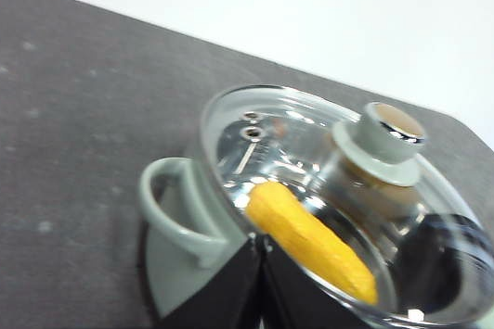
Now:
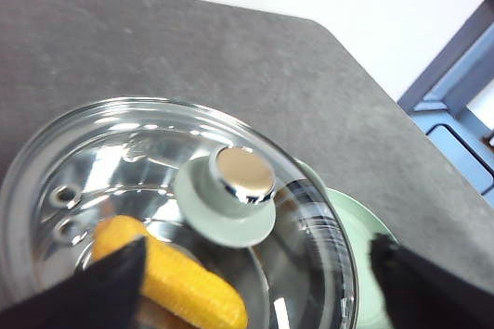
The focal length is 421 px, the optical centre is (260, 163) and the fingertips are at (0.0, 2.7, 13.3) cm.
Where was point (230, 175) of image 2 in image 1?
[388, 119]
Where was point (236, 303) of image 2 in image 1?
[365, 274]
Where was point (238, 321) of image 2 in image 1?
[368, 291]
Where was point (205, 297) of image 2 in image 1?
[338, 257]
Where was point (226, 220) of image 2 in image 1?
[375, 159]
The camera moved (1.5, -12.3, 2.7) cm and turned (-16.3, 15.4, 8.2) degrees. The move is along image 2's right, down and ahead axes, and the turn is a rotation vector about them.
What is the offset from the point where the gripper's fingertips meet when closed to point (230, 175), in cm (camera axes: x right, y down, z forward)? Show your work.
Same point in image 1: (388, 119)
Lens distortion: small
Without the rotation = (388, 119) rotated by (16.3, -15.4, -8.2) degrees = (259, -16)
Disparity in y = -16 − 175 = -191 px
Pixels from centre = -16 − 163 = -179 px
Depth = (focal length × move down − pixels from centre × move ahead) / disparity = (421 × (-12.3) − (-179) × 2.7) / (-191) = (-5178.3 − (-483.3)) / (-191) = -4695 / (-191) = 24.6 cm
Right of the camera = (x − centre x) × depth / focal length = (230 − 260) × 24.6 / 421 = -1.8 cm
Down from the camera = (y − centre y) × depth / focal length = (175 − 163) × 24.6 / 421 = 0.7 cm
Offset = (right, down, depth) − fingertips = (-1.8, 0.7, 24.6) − (0.0, 2.7, 13.3) = (-1.8, -2.0, 11.3) cm
Between the fingers? no
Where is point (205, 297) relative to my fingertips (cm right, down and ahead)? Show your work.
Same point in image 1: (338, 257)
Lens distortion: small
Without the rotation = (338, 257) rotated by (16.3, -15.4, -8.2) degrees = (227, 131)
Disparity in y = 131 − 297 = -166 px
Pixels from centre = 131 − 163 = -32 px
Depth = (focal length × move down − pixels from centre × move ahead) / disparity = (421 × (-12.3) − (-32) × 2.7) / (-166) = (-5178.3 − (-86.4)) / (-166) = -5091.9 / (-166) = 30.7 cm
Right of the camera = (x − centre x) × depth / focal length = (205 − 260) × 30.7 / 421 = -4.0 cm
Down from the camera = (y − centre y) × depth / focal length = (297 − 163) × 30.7 / 421 = 9.8 cm
Offset = (right, down, depth) − fingertips = (-4.0, 9.8, 30.7) − (0.0, 2.7, 13.3) = (-4.0, 7.1, 17.4) cm
Between the fingers? no
